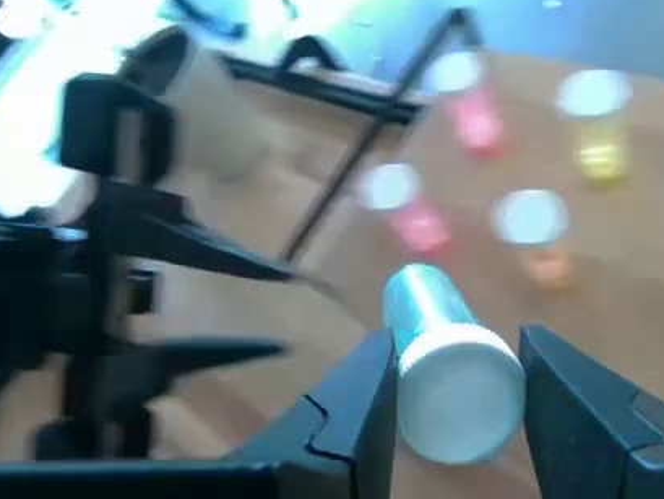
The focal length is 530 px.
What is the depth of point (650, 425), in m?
0.07
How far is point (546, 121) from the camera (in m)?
0.33
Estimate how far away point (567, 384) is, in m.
0.08
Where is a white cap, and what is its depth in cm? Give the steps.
Location: (461, 377)
Edges: (461, 324), (461, 462)
Apparent size = 462 - 324 = 138 px
Actual size ~ 2.6 cm
Depth = focal length * actual size / apparent size = 530 * 2.6 / 138 = 10.0 cm
